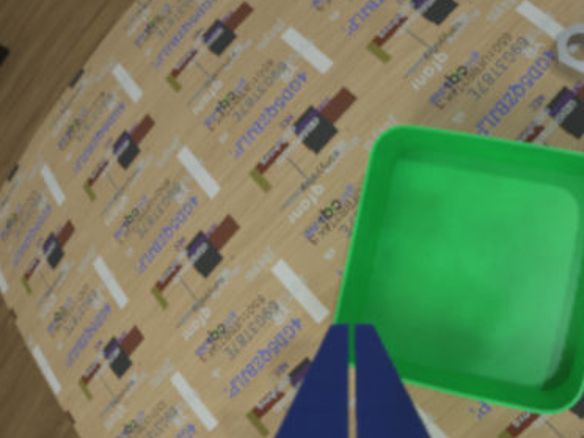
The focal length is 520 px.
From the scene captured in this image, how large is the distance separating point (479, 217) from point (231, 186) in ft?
0.71

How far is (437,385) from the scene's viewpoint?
1.041 feet

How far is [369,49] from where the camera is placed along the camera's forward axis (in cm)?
42.8

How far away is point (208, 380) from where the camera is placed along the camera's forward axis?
45.5cm

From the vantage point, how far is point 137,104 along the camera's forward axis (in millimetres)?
528

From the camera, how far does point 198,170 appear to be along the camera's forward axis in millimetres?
484

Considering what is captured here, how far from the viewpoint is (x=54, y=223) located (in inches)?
22.12

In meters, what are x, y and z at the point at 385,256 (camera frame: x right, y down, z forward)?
(0.072, 0.029, 0.399)

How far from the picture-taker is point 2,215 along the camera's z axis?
1.998 feet

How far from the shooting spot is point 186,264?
0.48 m

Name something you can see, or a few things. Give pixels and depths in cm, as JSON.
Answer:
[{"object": "bin", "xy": [484, 264], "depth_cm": 36.7}]

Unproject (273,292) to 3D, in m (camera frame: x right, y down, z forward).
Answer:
(-0.016, 0.062, 0.438)
